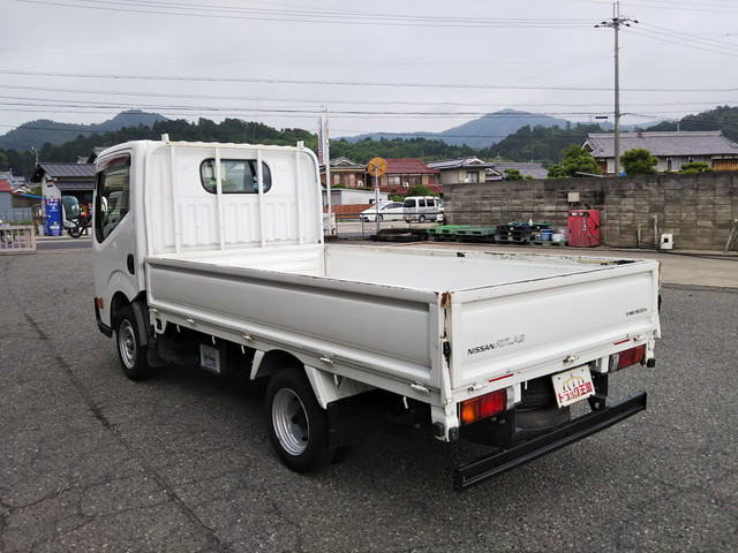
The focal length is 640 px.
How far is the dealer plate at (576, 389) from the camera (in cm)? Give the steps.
Opposite edges: (554, 391), (592, 381)
Real size ≈ 20.8 cm
Apparent size = √((592 − 554)² + (391 − 381)²) = 39 px
Distance from the camera = focal length × real size ÷ apparent size = 640 × 20.8 ÷ 39 = 341.3 cm
